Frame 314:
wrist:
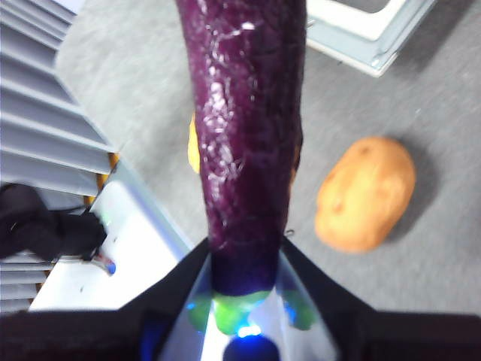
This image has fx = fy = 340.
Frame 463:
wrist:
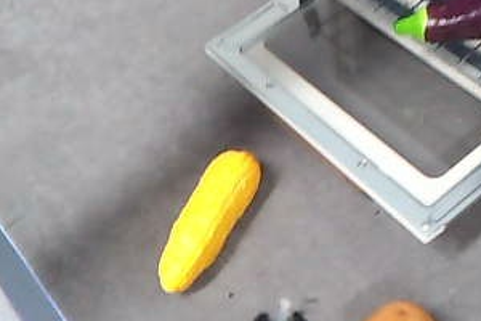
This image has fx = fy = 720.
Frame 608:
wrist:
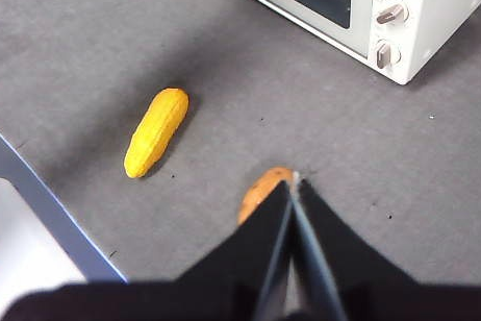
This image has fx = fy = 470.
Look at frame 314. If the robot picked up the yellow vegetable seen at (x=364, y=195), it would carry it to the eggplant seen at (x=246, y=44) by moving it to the left in the frame.
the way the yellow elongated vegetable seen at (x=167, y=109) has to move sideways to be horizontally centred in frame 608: right.
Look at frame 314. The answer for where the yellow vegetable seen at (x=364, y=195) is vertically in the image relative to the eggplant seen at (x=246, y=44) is down.
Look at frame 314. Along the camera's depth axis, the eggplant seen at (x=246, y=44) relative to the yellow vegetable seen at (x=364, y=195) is closer.
